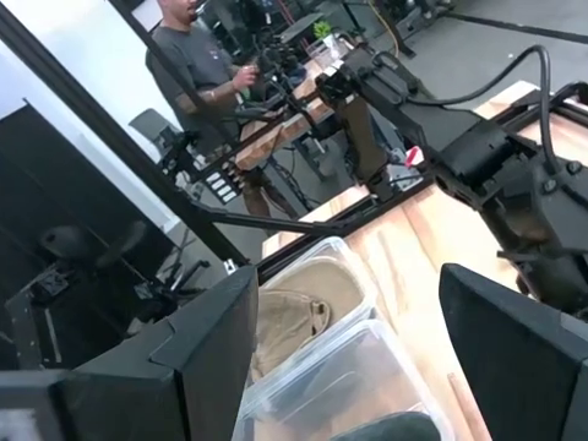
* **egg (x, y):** Not found.
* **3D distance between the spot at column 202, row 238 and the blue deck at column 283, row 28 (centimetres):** Not found.
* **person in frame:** Yes.
